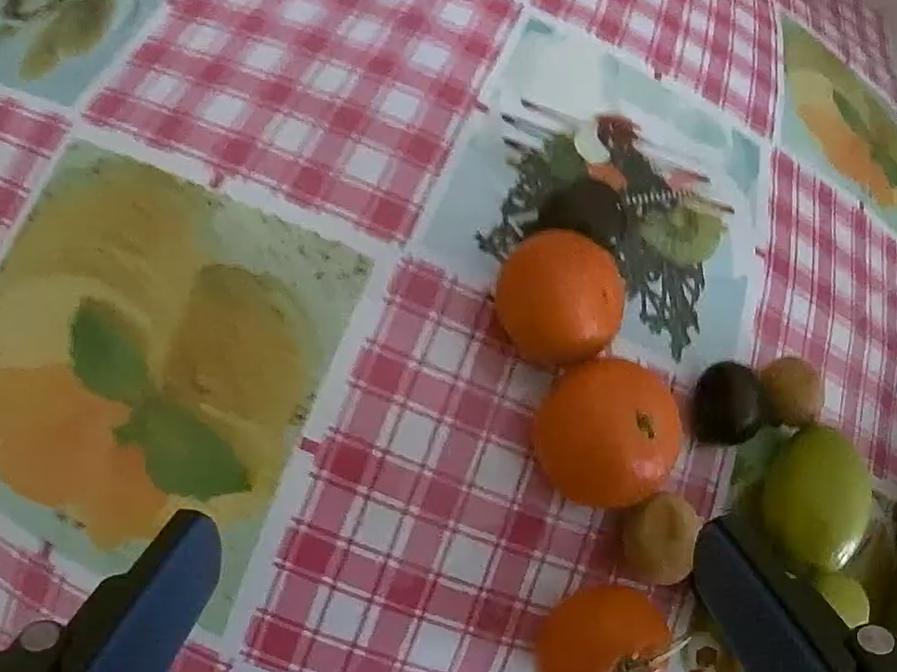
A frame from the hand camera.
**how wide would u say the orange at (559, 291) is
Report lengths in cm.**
3.4 centimetres.

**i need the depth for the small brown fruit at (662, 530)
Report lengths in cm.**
14.2 centimetres.

